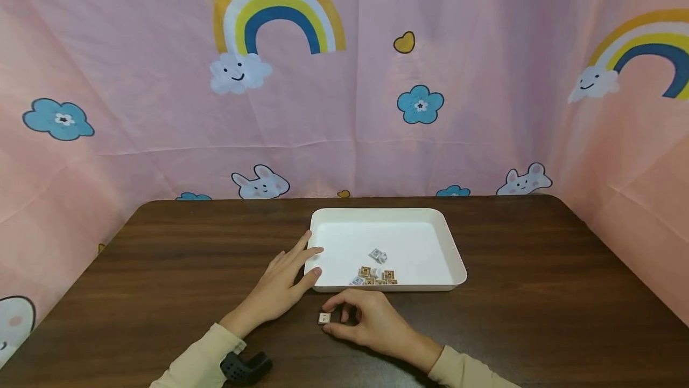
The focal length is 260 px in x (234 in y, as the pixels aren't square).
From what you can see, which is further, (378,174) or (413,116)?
(378,174)

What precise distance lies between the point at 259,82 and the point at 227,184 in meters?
0.276

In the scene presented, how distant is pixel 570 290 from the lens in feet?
1.484

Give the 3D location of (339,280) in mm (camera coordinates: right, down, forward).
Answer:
(-26, 170, 453)

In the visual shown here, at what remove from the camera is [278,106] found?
17.65 inches

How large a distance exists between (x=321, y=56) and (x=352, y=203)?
0.349 m

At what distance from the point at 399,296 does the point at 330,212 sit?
22.2 cm

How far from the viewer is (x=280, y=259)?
1.491 ft

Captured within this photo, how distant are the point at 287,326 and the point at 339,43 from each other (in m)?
0.483

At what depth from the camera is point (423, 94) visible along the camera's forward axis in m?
0.461

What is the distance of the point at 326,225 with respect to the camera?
0.526m

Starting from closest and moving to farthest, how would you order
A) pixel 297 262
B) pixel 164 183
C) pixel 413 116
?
1. pixel 297 262
2. pixel 413 116
3. pixel 164 183

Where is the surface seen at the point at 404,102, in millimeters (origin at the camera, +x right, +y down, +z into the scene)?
(90, -183, 472)

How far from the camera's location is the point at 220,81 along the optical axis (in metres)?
0.414

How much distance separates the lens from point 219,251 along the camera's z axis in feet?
1.606

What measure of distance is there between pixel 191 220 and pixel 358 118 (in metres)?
0.429

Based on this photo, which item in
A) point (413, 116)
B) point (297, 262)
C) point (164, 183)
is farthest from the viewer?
point (164, 183)

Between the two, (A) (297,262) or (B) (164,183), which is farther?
(B) (164,183)

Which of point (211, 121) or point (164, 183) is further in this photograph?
point (164, 183)

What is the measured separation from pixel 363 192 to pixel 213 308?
0.383 m

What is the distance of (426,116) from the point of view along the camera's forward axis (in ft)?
1.604

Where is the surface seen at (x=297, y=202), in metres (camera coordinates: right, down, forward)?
(-0.137, 0.025, 0.623)

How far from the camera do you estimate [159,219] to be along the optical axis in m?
0.559
